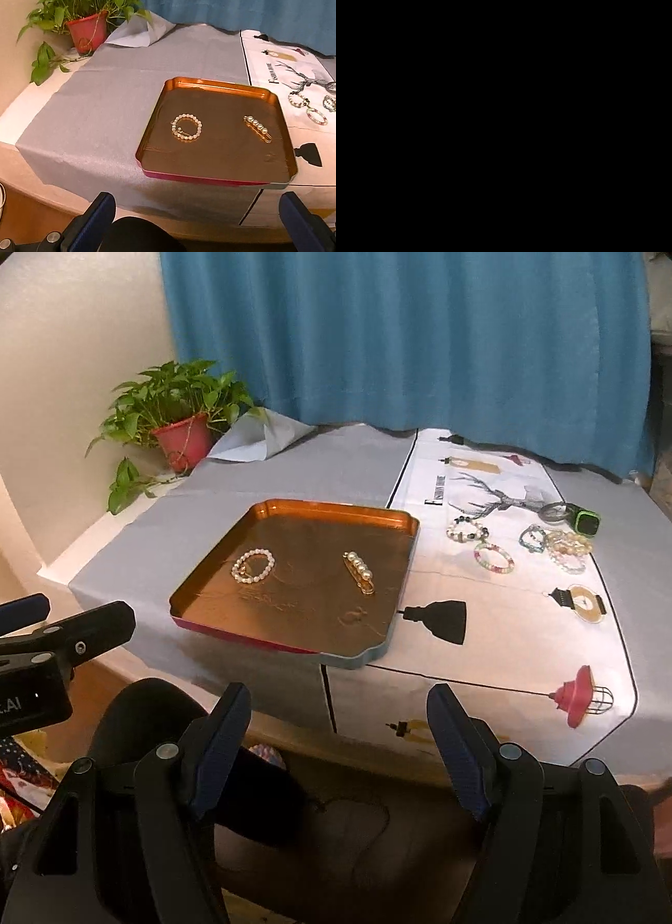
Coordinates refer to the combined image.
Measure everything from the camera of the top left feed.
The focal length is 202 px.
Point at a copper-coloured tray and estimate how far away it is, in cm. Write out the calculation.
Location: (162, 106)
Opposite edges: (147, 126), (290, 140)
Span in pixels = sqrt((290 - 147)**2 + (140 - 126)**2) = 144 px
Real span ~ 26.1 cm
Depth = focal length * real span / span in pixels = 202 * 26.1 / 144 = 36.6 cm
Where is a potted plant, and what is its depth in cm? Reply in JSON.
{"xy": [87, 11], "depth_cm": 49.8}
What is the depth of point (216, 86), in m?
0.45
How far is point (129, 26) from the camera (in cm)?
60.4
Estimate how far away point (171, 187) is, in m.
0.30
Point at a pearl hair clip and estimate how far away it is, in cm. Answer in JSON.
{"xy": [258, 128], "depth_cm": 36.6}
